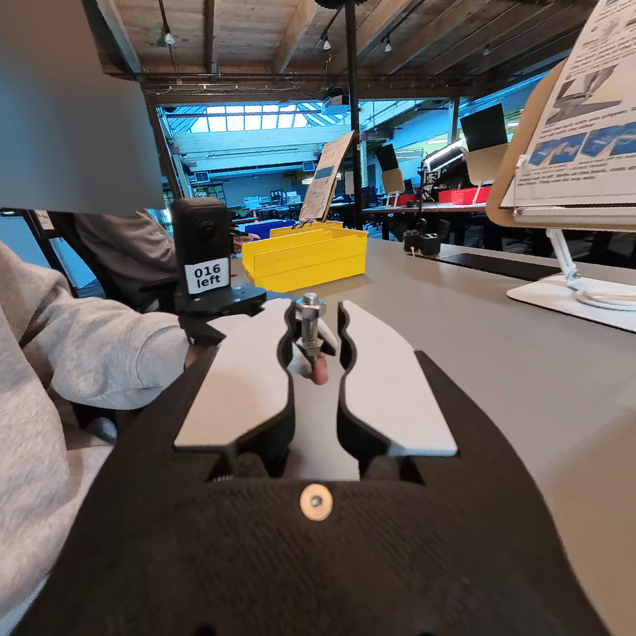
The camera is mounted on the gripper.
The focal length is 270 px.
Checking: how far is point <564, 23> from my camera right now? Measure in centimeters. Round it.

Close to 468 cm.

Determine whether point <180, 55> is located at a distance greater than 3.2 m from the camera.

yes

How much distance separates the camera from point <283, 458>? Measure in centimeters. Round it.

The camera is 23 cm from point <283, 458>.

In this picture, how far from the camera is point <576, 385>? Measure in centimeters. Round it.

The depth is 26 cm.

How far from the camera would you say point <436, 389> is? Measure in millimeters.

Close to 80 mm.

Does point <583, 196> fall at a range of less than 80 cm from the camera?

yes

